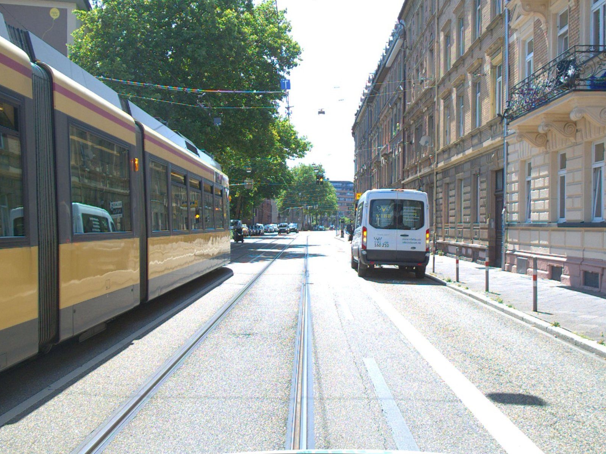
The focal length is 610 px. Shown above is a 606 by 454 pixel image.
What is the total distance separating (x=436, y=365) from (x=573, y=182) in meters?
10.3

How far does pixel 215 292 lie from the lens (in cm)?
1376

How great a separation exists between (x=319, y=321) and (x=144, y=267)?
2.85 meters

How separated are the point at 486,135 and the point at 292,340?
54.9 feet

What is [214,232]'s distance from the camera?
16.3 m

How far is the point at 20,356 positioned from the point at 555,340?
686 cm

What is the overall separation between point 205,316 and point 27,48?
5.32 meters

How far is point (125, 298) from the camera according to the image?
8.32m

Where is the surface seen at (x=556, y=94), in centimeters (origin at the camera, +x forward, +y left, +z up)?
(1662, -693, 345)

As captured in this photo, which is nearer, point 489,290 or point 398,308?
point 398,308

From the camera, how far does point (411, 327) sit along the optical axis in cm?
938

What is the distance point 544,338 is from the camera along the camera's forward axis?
882cm

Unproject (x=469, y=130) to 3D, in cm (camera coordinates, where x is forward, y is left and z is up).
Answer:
(2515, -687, 379)

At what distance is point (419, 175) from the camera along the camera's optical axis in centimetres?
3545

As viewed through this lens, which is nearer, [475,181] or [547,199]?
[547,199]

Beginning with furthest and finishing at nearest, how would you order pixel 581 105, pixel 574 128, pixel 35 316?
pixel 574 128, pixel 581 105, pixel 35 316

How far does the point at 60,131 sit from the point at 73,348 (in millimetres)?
2557

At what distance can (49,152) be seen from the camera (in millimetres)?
6026

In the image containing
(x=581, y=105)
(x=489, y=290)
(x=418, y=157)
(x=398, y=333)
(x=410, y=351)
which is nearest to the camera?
(x=410, y=351)

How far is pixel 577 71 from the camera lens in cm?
1295

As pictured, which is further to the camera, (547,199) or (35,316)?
(547,199)

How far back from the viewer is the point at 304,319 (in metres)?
10.3

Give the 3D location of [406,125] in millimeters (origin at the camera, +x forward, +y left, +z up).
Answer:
(39834, -6801, 6334)
